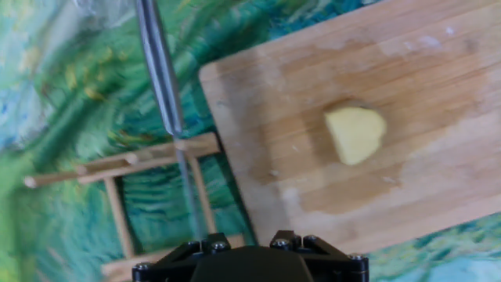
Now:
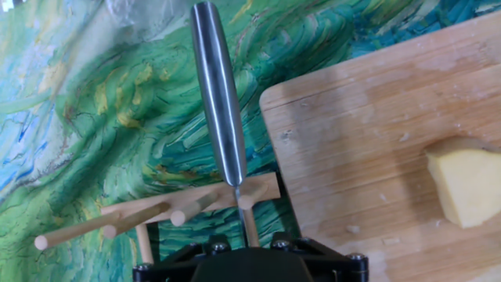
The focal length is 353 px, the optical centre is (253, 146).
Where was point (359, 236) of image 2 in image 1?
[278, 178]
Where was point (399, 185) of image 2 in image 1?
[306, 138]
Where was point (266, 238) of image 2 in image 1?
[211, 185]
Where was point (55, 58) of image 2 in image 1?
[30, 43]
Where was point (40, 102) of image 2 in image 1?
[19, 80]
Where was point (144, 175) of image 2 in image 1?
[109, 138]
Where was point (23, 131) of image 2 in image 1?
[6, 105]
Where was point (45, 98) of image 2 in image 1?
[24, 76]
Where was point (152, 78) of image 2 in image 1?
[112, 58]
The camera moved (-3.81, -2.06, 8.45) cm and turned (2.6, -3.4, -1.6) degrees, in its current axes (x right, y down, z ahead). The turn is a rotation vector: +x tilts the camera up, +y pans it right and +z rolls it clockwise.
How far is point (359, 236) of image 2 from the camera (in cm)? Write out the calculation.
In image 1: (278, 178)
Lens distortion: small
Without the rotation = (278, 178) rotated by (-2.6, 3.4, 1.6) degrees = (298, 195)
Parallax in x = 298 - 359 = -61 px
Pixels from centre = 298 - 253 = 45 px
Depth = (focal length × move right - pixels from centre × move ahead) / parallax = (353 × (-3.81) - 45 × 8.45) / (-61) = (-1344.93 - 380.25) / (-61) = -1725.18 / (-61) = 28.3 cm
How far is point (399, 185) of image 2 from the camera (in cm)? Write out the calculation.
In image 1: (306, 138)
Lens distortion: small
Without the rotation = (306, 138) rotated by (-2.6, 3.4, 1.6) degrees = (328, 156)
Parallax in x = 328 - 399 = -71 px
Pixels from centre = 328 - 253 = 75 px
Depth = (focal length × move right - pixels from centre × move ahead) / parallax = (353 × (-3.81) - 75 × 8.45) / (-71) = (-1344.93 - 633.75) / (-71) = -1978.68 / (-71) = 27.9 cm
